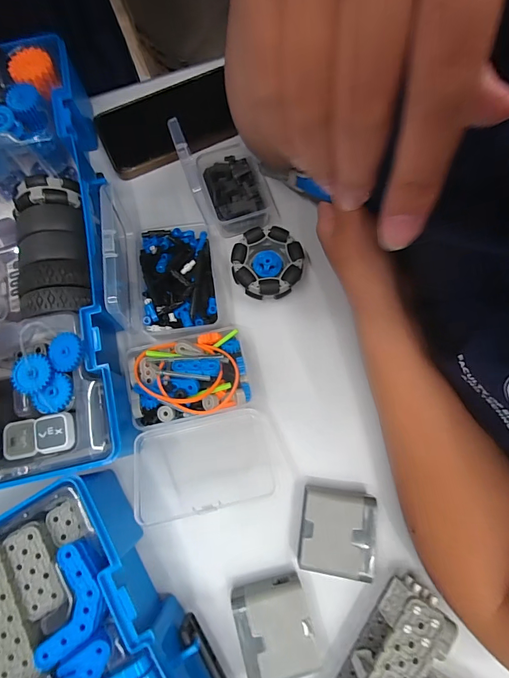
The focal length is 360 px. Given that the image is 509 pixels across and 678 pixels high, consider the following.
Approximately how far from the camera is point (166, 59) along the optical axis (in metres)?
0.45

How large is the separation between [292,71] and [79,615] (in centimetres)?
28.5

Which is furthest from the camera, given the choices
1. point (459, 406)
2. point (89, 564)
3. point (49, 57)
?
point (49, 57)

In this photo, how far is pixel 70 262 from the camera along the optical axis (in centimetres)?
26.5

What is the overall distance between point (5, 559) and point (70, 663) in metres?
0.07

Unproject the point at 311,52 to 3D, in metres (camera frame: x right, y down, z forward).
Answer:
(0.017, -0.084, 0.108)

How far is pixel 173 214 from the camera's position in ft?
1.13

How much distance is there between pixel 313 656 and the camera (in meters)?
0.24

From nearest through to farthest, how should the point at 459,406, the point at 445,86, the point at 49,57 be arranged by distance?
the point at 445,86
the point at 459,406
the point at 49,57

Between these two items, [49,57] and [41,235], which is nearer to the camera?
[41,235]

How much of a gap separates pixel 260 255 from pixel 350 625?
0.971 feet

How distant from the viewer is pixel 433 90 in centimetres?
9.8

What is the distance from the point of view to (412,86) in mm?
101

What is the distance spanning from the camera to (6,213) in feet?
1.10

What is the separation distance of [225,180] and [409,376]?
0.773 ft

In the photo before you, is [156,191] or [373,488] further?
[156,191]

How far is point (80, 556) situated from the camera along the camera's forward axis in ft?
0.71

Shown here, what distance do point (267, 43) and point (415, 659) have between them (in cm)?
33.0

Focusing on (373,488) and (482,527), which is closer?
(482,527)

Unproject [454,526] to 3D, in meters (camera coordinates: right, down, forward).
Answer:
(0.126, 0.118, 0.231)

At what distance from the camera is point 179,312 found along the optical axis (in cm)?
30.0

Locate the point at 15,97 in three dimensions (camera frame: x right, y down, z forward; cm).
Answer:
(-19.7, -19.8, 29.4)

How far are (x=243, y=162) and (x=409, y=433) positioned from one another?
0.27m
